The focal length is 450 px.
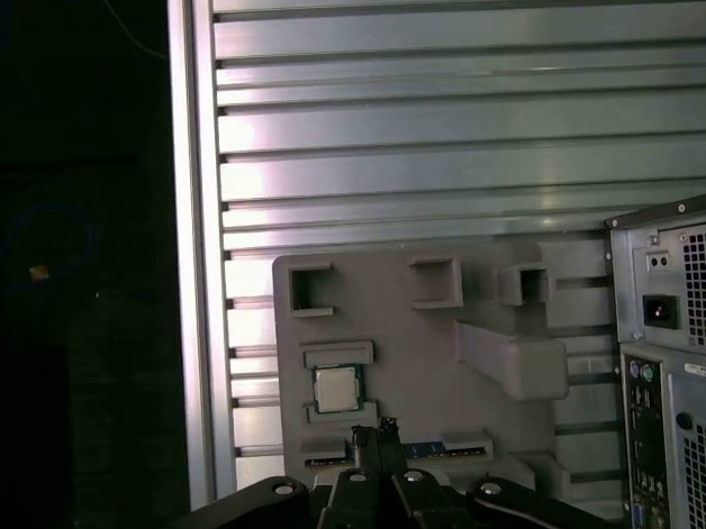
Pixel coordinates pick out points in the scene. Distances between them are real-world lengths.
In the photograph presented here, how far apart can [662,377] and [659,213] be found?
0.115 meters

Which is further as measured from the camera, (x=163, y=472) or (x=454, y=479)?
(x=163, y=472)

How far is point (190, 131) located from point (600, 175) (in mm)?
347

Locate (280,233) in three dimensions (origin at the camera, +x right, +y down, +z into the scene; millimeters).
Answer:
(-60, -26, 368)

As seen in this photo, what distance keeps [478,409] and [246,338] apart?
197 mm

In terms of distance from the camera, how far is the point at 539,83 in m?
0.379

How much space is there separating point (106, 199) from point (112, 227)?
82mm

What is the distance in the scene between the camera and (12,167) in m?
1.162

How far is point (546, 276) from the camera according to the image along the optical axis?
1.066ft

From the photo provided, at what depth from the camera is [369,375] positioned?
356 millimetres

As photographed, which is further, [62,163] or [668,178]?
[62,163]

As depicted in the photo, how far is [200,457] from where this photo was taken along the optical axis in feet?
1.166

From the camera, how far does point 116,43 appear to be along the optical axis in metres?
1.248

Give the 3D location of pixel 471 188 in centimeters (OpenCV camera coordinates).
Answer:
(9.9, -6.4, 37.3)

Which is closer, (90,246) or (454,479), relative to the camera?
(454,479)

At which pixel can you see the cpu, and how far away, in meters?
(336, 389), 0.341 meters

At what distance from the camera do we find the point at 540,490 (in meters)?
0.338

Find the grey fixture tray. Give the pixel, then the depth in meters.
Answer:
[441,334], 0.359 meters

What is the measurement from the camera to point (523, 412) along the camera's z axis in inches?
14.11

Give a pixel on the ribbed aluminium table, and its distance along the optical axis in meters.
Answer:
(441, 130), 0.375 meters
